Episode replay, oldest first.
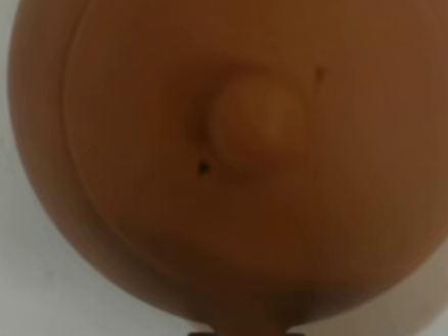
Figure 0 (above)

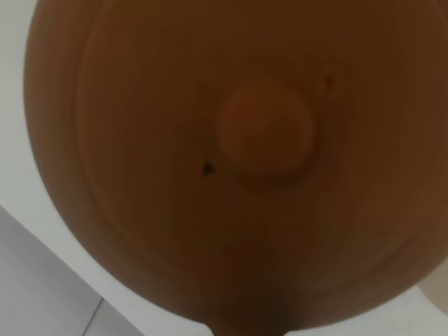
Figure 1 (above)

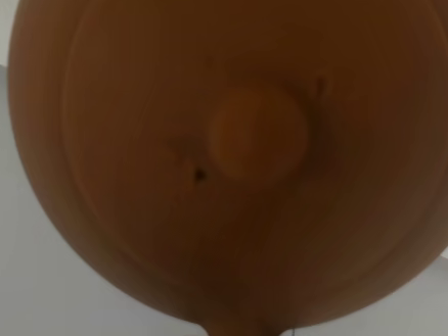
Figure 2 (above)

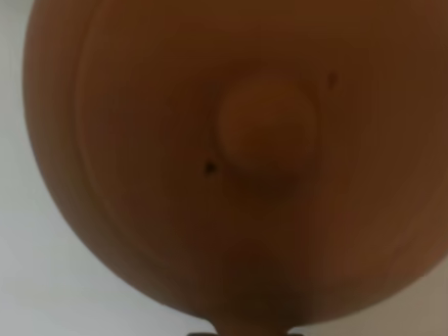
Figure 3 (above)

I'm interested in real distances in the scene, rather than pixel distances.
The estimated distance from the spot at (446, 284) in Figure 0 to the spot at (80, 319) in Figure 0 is 10.4 cm.
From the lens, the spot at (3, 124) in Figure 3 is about 23.7 cm away.
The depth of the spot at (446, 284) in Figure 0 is 17.8 cm.
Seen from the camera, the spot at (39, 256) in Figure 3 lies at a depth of 26.9 cm.
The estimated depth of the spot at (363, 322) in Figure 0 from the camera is 18.1 cm.
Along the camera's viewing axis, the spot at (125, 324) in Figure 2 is 31.1 cm out.
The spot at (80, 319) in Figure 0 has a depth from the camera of 17.2 cm.
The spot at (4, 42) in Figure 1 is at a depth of 21.8 cm.
